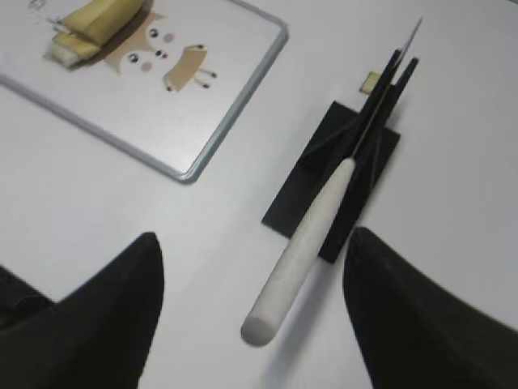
The remaining forward travel before the fingers are even with the handle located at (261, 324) is 3 inches.
Aligning the fingers with the handle, as seen in the wrist camera, takes a vertical move of 4 inches down.
